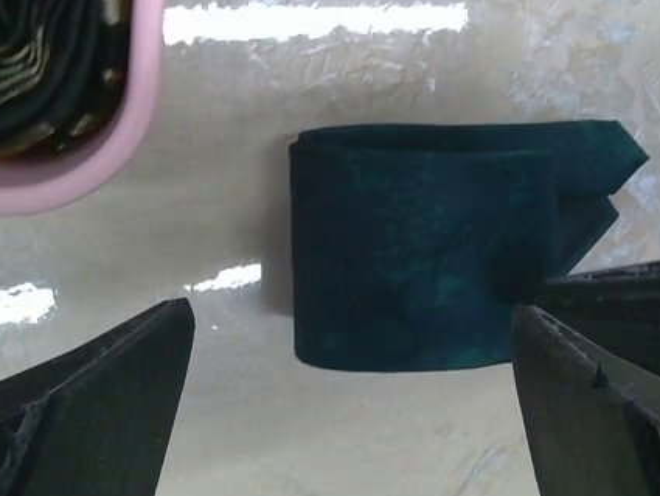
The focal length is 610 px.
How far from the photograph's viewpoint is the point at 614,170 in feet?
0.814

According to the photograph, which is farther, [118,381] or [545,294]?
[545,294]

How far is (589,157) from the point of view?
24.3cm

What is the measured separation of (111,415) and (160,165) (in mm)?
117

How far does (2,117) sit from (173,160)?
0.255 feet

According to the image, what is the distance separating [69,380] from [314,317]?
10.5 cm

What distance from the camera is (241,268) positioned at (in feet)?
0.737

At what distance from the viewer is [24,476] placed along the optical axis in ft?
0.269

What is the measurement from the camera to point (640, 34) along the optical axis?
0.824ft

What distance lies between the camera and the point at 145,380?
4.79 inches

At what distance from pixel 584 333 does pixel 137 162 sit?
0.489 ft

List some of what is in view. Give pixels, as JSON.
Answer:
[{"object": "tie", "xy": [421, 248]}]

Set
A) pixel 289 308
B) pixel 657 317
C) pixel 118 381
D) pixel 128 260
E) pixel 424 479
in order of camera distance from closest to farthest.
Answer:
pixel 118 381 < pixel 657 317 < pixel 128 260 < pixel 289 308 < pixel 424 479

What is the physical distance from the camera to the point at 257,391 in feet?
0.783

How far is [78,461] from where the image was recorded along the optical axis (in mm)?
97

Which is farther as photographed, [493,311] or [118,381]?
[493,311]

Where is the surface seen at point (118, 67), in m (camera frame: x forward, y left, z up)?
(0.130, 0.045, 0.038)

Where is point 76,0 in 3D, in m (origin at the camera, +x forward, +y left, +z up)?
(0.132, 0.054, 0.053)
